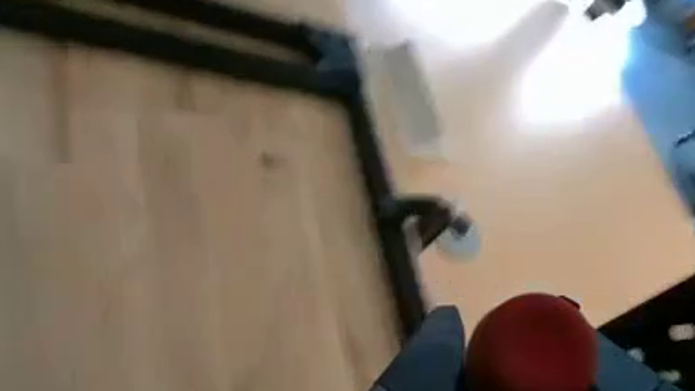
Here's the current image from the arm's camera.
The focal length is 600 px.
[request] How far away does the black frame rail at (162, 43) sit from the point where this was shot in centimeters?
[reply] Depth: 51.0 cm.
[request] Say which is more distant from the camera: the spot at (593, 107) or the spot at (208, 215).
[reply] Probably the spot at (593, 107).
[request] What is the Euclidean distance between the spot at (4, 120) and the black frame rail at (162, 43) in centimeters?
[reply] About 13.4 cm.
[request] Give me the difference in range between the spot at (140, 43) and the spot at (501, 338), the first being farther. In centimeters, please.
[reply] The gap is 42.7 cm.
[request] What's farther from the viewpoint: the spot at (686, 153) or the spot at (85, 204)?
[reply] The spot at (686, 153) is farther.
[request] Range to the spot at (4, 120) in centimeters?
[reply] The camera is 42.4 cm from the spot at (4, 120).
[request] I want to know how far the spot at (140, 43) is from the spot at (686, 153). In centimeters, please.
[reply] Best guess: 312.6 cm.
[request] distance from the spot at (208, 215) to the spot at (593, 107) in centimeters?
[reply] Around 83.6 cm, point to point.
